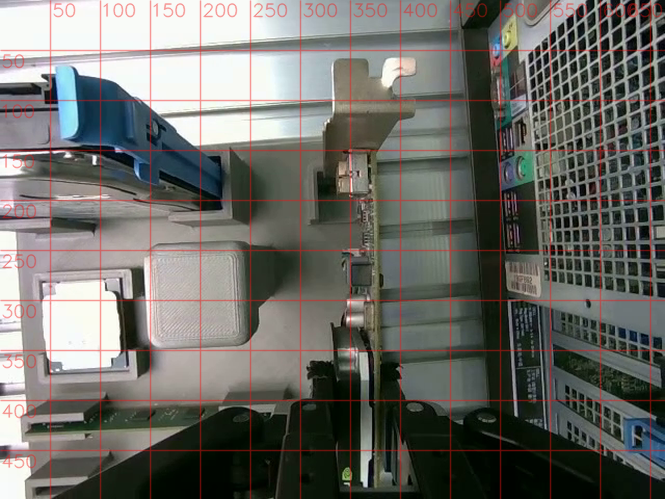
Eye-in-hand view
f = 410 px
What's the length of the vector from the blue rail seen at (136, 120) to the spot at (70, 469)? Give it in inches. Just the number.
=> 8.9
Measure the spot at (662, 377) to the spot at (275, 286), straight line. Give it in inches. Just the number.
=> 7.3
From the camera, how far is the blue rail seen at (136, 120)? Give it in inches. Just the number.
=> 4.3
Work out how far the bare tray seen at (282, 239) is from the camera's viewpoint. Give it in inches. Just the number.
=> 9.9
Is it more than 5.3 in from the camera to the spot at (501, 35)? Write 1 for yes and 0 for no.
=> 1
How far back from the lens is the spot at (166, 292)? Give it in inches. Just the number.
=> 4.3
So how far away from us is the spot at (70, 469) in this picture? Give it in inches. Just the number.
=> 9.2
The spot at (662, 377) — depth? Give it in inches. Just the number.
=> 5.1
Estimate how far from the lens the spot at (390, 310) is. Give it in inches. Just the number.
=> 10.1
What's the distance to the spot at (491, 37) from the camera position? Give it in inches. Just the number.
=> 9.1
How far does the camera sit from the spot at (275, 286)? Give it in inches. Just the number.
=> 9.8
